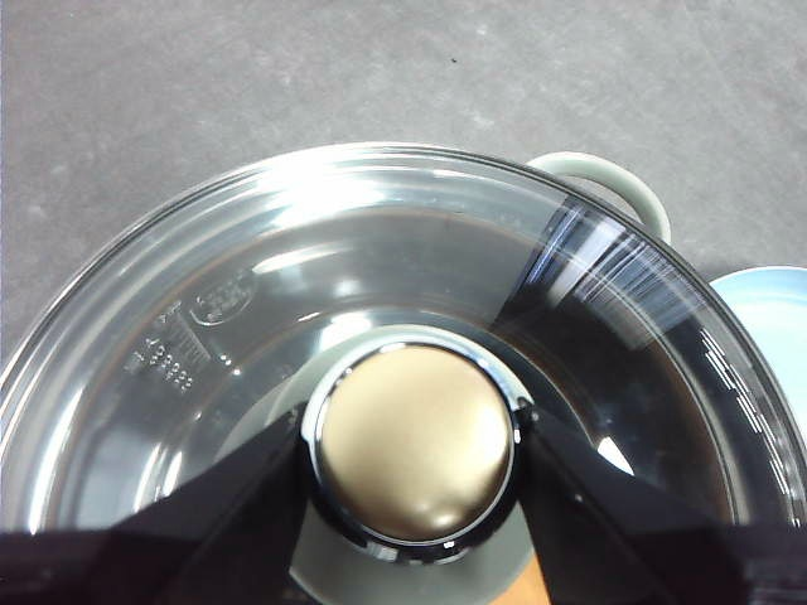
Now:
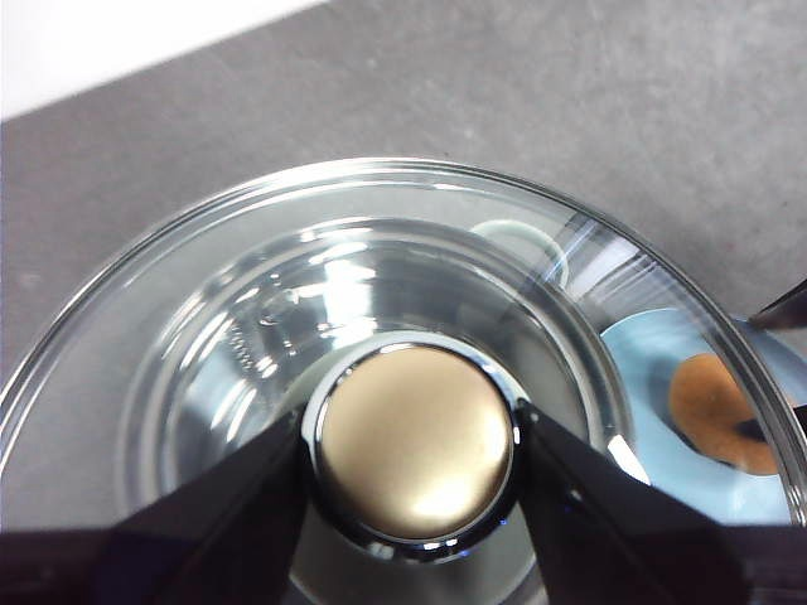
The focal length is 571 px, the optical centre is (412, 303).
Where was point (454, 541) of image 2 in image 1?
moved
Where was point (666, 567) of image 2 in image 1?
on the gripper
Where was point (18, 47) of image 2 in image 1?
out of view
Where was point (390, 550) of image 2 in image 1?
moved
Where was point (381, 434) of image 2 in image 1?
moved
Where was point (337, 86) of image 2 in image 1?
out of view
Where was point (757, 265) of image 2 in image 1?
out of view
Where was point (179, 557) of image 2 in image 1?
on the gripper
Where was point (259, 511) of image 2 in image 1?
on the gripper
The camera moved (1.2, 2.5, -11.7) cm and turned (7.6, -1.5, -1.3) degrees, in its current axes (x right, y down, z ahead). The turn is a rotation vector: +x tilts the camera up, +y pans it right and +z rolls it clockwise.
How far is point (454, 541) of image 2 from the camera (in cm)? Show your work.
Same point in image 1: it moved, so can't triangulate
Estimated depth ≈ 10.2 cm
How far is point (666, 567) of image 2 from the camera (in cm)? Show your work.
Same point in image 1: it moves with the camera, so can't triangulate
Estimated depth ≈ 6.5 cm
